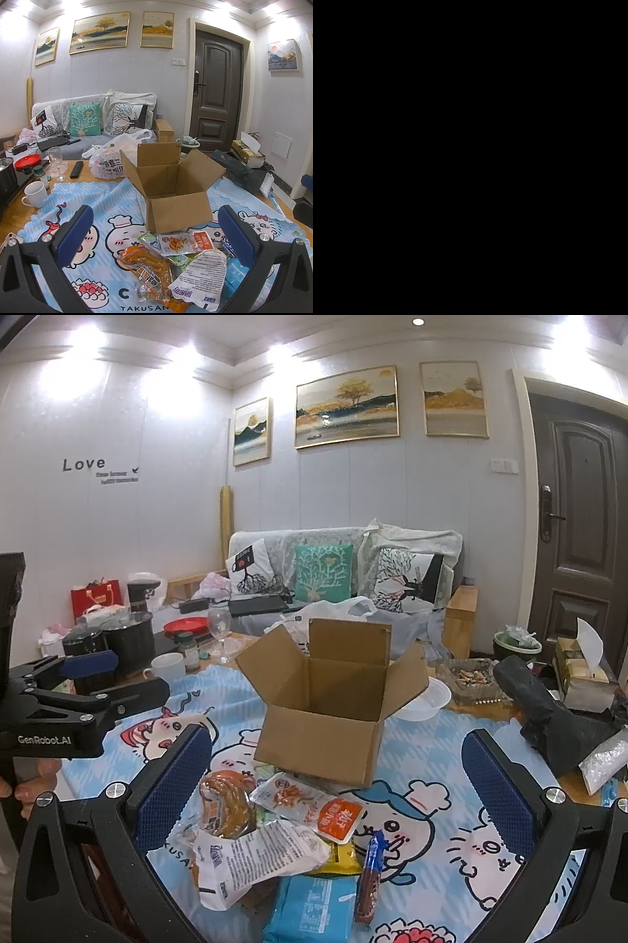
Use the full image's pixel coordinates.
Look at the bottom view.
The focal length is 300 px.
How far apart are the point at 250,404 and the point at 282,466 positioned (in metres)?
0.80

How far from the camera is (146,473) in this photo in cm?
167.5

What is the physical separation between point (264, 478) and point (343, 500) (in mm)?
737

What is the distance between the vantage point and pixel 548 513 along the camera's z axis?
1370mm

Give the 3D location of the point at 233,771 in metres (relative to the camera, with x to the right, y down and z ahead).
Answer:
(-0.113, 0.193, 0.363)

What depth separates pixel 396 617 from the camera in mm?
1513

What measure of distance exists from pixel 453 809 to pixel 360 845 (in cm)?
12.9

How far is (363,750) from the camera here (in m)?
0.29

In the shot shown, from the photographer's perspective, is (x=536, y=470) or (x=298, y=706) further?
(x=536, y=470)

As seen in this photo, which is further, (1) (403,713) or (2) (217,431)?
(2) (217,431)

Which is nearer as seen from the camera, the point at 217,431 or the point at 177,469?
the point at 177,469

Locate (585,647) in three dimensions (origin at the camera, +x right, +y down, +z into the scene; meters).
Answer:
(0.460, 0.024, 0.347)

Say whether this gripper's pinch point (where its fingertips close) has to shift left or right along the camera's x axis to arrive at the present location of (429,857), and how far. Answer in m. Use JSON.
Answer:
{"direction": "right", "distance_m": 0.111}

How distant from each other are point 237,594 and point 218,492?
98.6 cm

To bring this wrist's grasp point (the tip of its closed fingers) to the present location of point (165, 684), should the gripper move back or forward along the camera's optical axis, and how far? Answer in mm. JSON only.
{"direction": "forward", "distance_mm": 44}

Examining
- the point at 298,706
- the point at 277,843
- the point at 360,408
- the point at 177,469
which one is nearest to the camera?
the point at 277,843

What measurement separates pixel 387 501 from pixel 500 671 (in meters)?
1.56

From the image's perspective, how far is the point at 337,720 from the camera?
0.32 m

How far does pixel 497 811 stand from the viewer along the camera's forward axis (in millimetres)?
71

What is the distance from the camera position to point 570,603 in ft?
4.73

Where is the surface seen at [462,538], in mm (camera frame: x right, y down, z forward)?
(829, -529, 1485)

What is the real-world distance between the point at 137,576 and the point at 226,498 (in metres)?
1.10

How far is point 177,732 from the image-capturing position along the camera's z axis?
1.527 feet

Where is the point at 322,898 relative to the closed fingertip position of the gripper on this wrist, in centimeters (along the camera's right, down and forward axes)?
(-0.8, 18.4, 4.8)

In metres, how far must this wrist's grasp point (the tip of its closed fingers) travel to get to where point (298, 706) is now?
0.34

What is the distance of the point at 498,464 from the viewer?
1316 mm

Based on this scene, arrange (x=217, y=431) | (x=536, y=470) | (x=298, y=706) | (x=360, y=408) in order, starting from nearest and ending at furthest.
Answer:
(x=298, y=706), (x=536, y=470), (x=360, y=408), (x=217, y=431)
